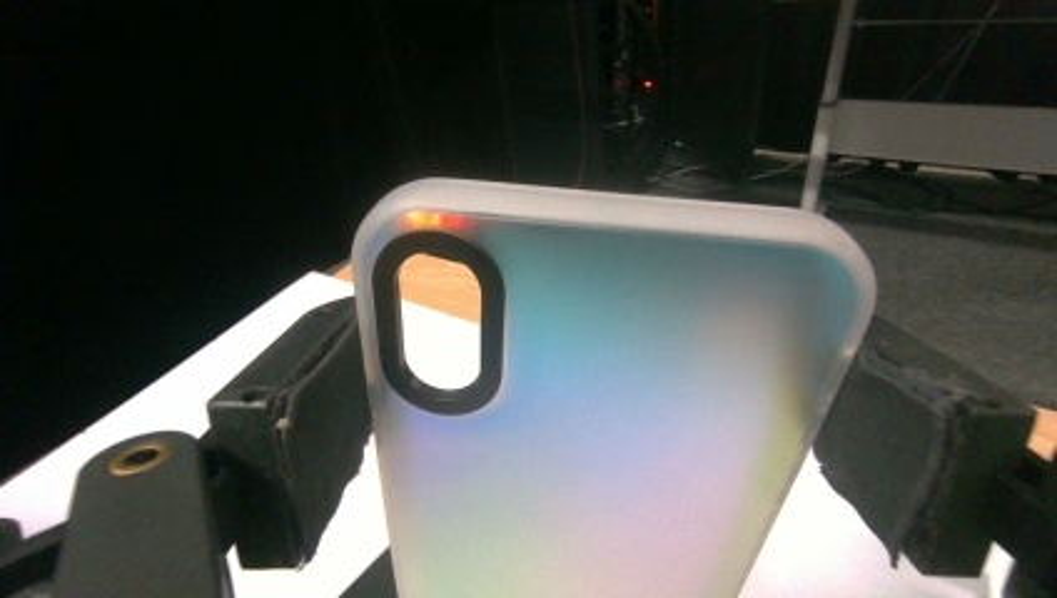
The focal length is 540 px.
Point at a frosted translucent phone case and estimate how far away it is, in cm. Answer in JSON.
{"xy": [624, 399], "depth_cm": 7.9}
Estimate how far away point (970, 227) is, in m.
1.538
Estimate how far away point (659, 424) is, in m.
0.081
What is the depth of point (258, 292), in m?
1.321
